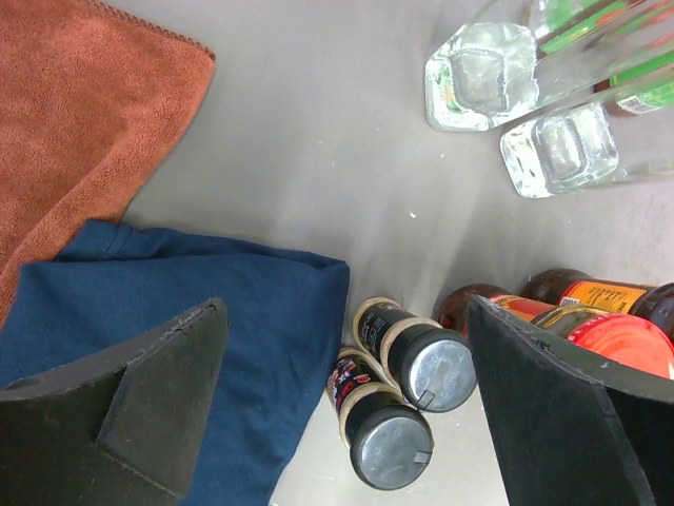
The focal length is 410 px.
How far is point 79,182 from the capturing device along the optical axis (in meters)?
0.224

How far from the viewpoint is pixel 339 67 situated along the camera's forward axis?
0.281 m

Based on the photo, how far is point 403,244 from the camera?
297mm

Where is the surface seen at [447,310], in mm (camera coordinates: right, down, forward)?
(74, 40, 292)

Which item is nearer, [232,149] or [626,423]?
[626,423]

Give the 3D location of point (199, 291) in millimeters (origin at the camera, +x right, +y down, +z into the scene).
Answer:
(-83, 22, 238)

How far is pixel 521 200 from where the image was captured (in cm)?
31.6

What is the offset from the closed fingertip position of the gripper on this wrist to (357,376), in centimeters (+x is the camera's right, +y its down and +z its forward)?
(0.8, 5.2, 9.0)

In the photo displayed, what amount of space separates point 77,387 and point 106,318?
0.165 m

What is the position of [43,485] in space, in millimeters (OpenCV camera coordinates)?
(-48, 37, 65)

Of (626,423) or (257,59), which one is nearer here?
(626,423)

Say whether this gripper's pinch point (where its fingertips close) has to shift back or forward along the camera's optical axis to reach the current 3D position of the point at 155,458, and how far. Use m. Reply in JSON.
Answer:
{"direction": "back", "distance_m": 0.054}

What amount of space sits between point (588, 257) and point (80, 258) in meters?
0.360

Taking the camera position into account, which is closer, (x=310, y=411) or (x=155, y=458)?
(x=155, y=458)

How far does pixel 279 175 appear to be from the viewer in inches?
10.86

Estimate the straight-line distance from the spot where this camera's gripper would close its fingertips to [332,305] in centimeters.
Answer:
11.7

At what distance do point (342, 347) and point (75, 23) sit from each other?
0.844 feet

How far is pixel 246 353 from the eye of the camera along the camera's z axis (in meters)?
0.246

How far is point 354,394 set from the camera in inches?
8.61

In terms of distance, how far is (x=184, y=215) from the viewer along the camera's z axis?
10.40 inches

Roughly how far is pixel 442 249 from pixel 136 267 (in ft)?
0.668

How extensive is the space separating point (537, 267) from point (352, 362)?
16.9 cm

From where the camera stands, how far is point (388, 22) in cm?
28.6

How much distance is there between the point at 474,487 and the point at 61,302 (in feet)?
1.030

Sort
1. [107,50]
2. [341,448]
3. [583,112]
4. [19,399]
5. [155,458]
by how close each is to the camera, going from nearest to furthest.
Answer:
[19,399]
[155,458]
[107,50]
[583,112]
[341,448]

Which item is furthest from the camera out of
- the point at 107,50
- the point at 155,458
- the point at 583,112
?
the point at 583,112

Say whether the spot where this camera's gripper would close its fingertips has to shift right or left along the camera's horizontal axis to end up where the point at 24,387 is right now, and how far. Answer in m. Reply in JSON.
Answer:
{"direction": "left", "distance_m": 0.057}
